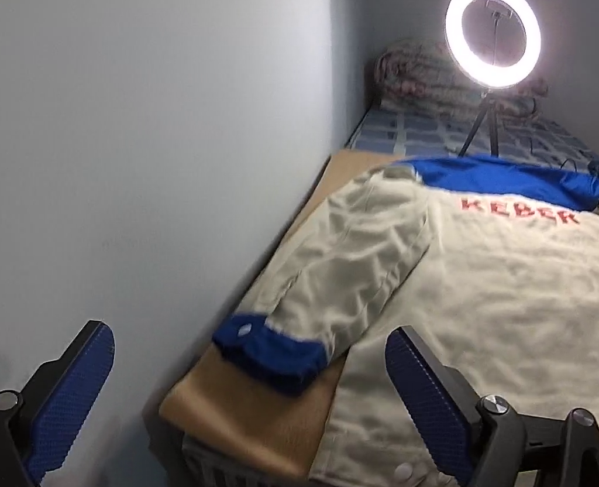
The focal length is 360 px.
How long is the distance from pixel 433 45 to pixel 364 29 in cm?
28.7

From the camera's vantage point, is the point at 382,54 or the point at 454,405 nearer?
the point at 454,405

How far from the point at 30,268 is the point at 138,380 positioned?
15.7 centimetres

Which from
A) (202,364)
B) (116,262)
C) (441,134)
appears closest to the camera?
(116,262)

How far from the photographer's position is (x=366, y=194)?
61.2cm

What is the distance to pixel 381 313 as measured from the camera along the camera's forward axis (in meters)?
0.386

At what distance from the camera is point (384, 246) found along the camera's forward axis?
0.450 metres

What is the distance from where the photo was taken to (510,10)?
645 millimetres

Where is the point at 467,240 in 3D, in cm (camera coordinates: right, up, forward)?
(26.3, 0.3, 51.9)

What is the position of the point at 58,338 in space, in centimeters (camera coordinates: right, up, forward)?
(-15.1, -6.3, 18.7)

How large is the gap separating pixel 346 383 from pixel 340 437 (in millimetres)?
60

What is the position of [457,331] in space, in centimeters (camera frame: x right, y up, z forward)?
(17.6, -9.6, 36.2)

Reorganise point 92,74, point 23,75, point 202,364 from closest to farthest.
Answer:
point 23,75 → point 92,74 → point 202,364

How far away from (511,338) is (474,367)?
72mm

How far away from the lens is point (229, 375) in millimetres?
324

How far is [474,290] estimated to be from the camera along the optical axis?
1.382 feet

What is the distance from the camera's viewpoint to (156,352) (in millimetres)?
299

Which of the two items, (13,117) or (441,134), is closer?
(13,117)

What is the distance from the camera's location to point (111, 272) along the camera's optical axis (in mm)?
233

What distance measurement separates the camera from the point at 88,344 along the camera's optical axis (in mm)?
86

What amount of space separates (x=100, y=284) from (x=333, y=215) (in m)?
0.419

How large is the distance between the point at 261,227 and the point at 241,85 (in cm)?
20.0
